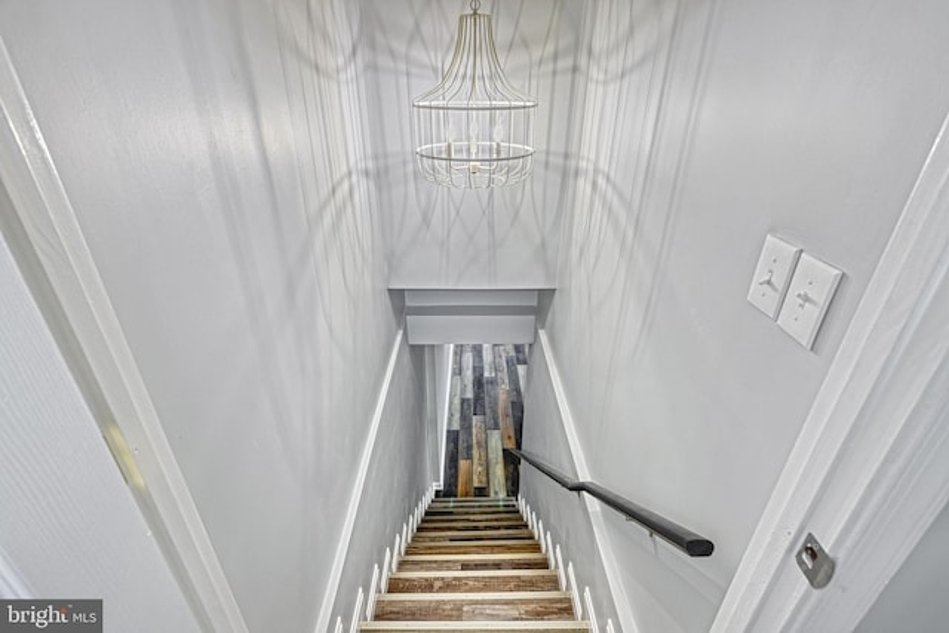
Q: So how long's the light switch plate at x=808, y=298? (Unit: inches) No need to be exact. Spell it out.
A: Four inches.
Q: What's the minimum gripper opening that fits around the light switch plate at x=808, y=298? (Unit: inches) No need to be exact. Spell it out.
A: Two inches.
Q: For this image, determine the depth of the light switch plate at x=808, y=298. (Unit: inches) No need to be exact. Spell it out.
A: Thirty-three inches.
